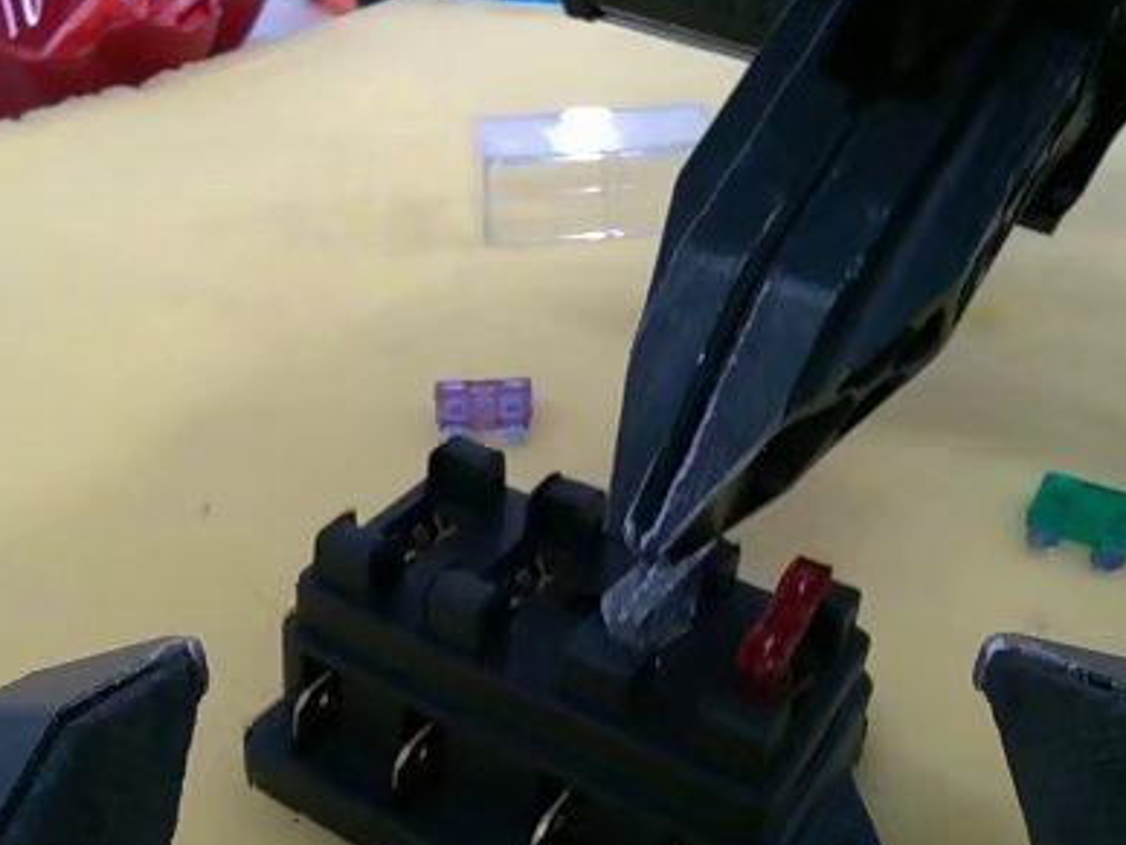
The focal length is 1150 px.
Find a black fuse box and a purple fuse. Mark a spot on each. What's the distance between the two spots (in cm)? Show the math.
Black fuse box: at (515, 794), depth ≈ 13.1 cm
Purple fuse: at (486, 410), depth ≈ 22.4 cm
Gap across the image ≈ 5.7 cm
Depth gap = 22.4 - 13.1 = 9.3 cm
Straight-line distance = √(gap across the image² + depth gap²) = √(5.7² + 9.3²) = 10.9 cm
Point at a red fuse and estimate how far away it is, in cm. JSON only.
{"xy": [790, 625], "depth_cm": 11.8}
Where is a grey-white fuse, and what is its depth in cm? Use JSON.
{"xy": [657, 602], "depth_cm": 12.3}
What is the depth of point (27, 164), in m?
0.39
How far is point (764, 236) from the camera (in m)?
0.12
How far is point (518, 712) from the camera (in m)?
0.13
